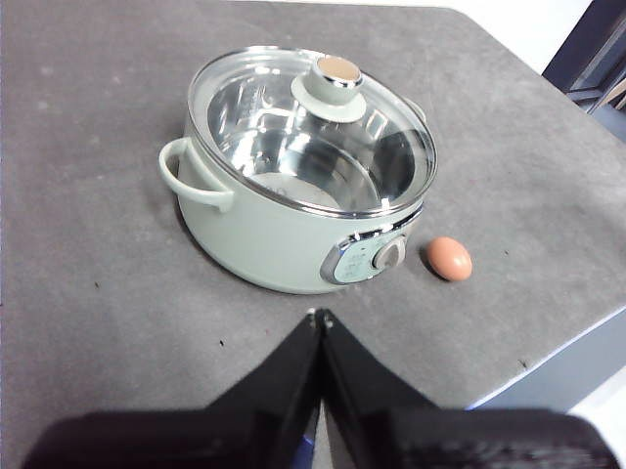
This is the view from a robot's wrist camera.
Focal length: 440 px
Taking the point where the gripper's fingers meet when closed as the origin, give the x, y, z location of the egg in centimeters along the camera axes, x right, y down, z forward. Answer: (14.6, -0.3, 37.2)
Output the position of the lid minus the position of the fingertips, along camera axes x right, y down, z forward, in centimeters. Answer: (-5.7, -14.3, 37.6)
